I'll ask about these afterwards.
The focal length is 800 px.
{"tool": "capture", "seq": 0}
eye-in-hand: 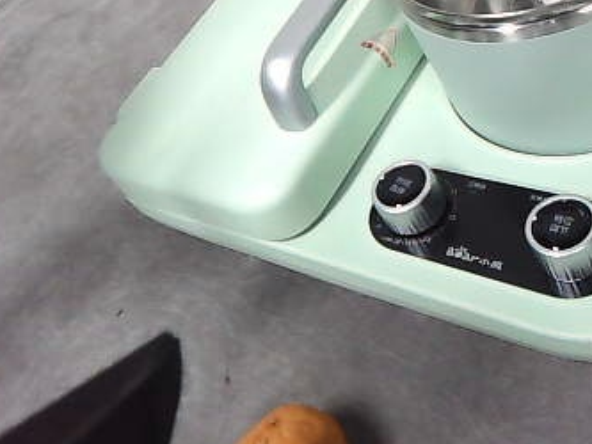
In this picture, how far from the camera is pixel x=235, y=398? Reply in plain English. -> Depth: 458 millimetres.
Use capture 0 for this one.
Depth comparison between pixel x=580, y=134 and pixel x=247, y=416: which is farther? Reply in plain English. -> Pixel x=247, y=416 sits farther back.
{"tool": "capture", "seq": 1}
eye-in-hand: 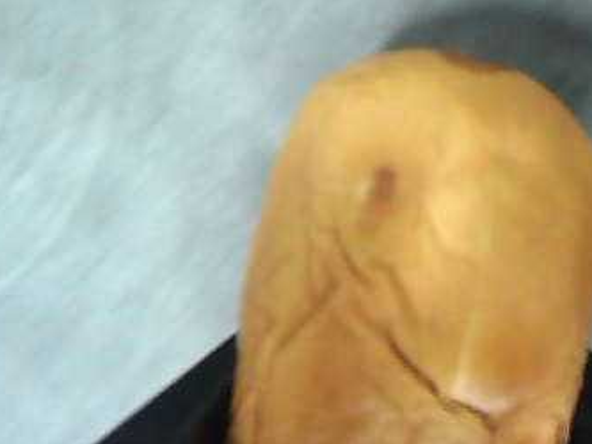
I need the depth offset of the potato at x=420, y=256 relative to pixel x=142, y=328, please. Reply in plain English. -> Close to -69 millimetres.
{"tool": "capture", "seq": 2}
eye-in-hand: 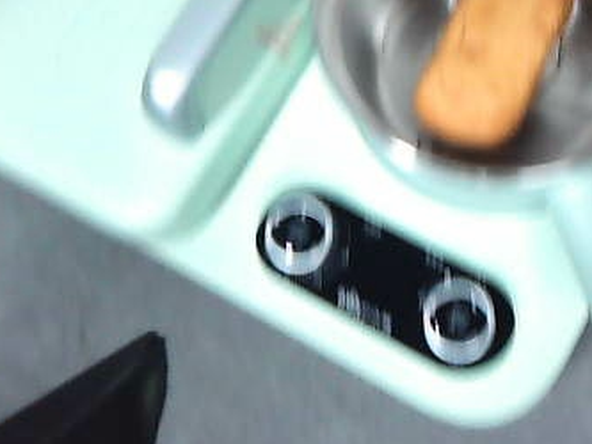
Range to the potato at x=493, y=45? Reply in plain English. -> It's about 309 millimetres away.
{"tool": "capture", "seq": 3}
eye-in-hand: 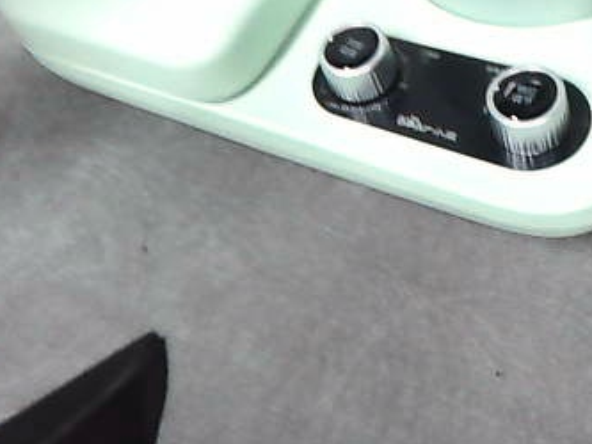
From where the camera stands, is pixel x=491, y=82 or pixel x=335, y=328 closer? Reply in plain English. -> That would be pixel x=491, y=82.
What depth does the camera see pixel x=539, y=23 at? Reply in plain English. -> Maybe 352 millimetres.
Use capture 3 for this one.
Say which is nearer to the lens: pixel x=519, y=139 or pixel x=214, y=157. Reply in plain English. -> That's pixel x=519, y=139.
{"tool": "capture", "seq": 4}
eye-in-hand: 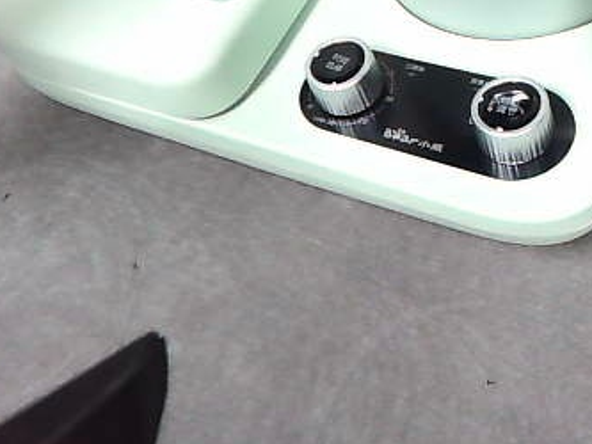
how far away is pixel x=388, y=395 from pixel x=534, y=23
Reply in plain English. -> I'd say 179 millimetres.
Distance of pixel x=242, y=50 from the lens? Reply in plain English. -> 386 millimetres from the camera.
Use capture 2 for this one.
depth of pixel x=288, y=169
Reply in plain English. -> It's about 403 millimetres away.
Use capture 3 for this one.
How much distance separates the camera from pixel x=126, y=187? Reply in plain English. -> That's 463 millimetres.
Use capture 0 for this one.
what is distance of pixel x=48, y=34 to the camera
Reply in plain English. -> Roughly 825 millimetres from the viewpoint.
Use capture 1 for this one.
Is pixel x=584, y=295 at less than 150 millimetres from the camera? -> Yes
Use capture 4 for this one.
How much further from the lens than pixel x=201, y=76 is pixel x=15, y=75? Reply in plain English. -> 172 millimetres farther.
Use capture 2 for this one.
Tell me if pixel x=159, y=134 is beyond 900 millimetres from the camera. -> No
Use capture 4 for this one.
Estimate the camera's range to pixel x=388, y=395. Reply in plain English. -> It's 357 millimetres away.
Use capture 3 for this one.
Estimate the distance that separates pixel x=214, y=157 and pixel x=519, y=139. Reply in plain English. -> I'd say 192 millimetres.
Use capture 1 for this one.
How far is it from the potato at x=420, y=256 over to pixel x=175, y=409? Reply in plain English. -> Roughly 35 millimetres.
